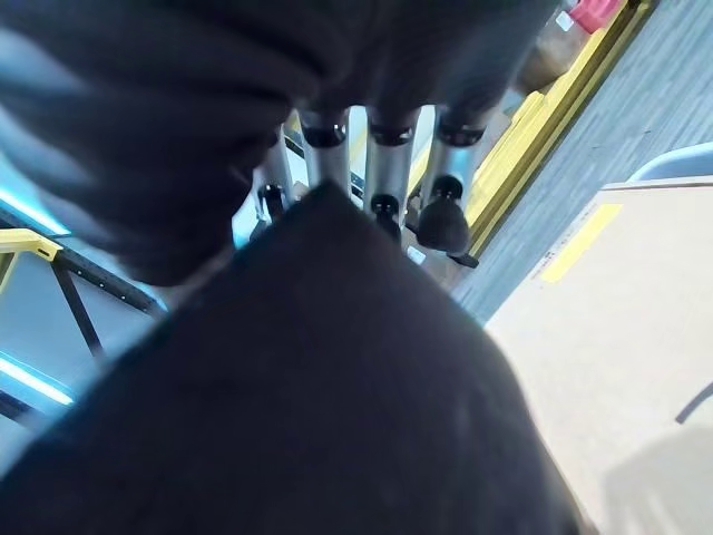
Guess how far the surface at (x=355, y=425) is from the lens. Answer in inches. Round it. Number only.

3

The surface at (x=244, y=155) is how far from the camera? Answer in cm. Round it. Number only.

7

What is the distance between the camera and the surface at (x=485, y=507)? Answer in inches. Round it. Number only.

3

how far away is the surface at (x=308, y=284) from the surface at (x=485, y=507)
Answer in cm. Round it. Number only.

6

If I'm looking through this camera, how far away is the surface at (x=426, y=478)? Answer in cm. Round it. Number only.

7

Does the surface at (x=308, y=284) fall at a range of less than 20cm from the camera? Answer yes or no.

yes

